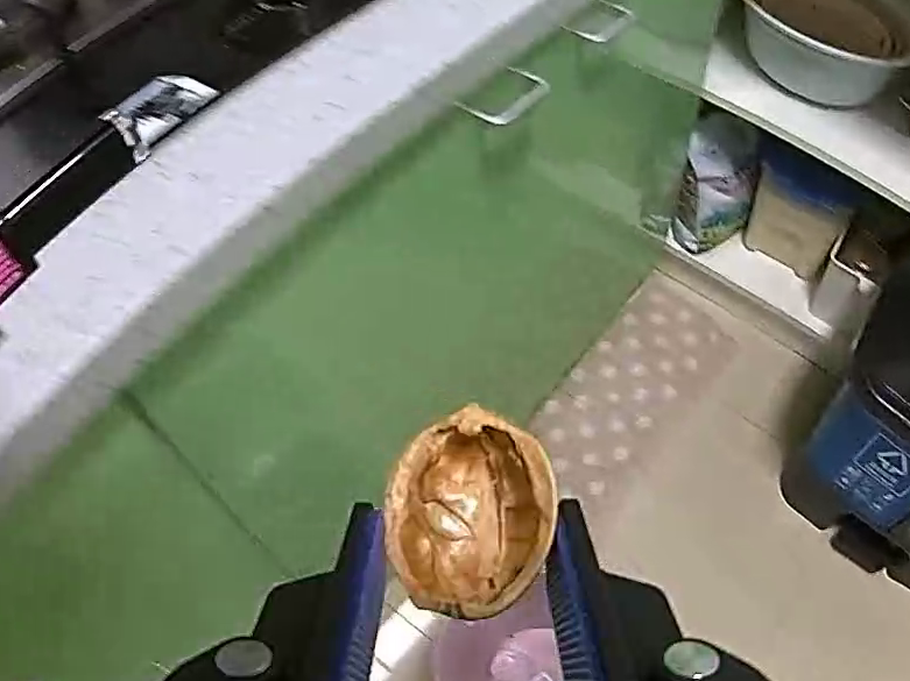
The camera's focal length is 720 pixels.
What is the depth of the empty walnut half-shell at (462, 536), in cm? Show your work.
True span: about 3.6 cm
Endpoints: (439, 614), (499, 416)
Apparent span = sqrt((499 - 439)^2 + (614 - 416)^2) = 207 px
Depth = focal length * true span / apparent span = 720 * 3.6 / 207 = 12.5 cm
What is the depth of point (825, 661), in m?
0.911
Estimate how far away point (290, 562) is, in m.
0.667
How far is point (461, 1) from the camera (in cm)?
46.6
